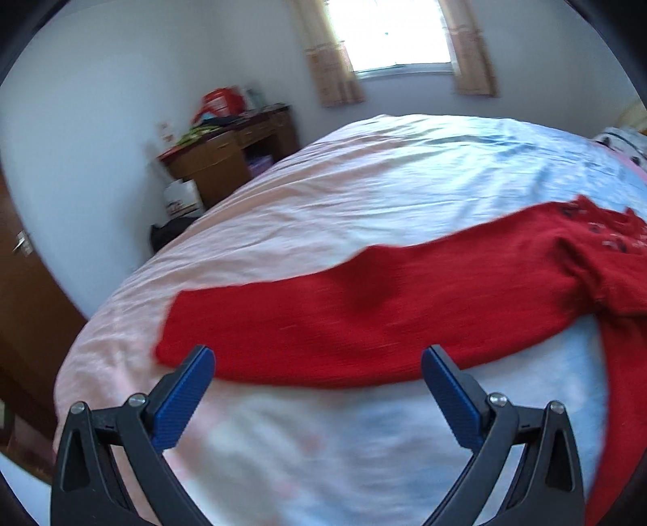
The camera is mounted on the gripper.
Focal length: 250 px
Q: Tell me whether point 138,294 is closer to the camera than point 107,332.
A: nope
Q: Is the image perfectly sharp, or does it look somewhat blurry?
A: Somewhat blurry
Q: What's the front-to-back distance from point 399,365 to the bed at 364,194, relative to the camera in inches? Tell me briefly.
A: Looks like 7.9 inches.
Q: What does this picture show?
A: A gripper with blue pads is held over a bed with a red knitted garment spread across it, in a room with a wooden desk and a curtained window.
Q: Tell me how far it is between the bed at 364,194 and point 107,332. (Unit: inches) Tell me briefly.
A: That's roughly 16.2 inches.
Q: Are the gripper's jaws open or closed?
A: The gripper's jaws are open.
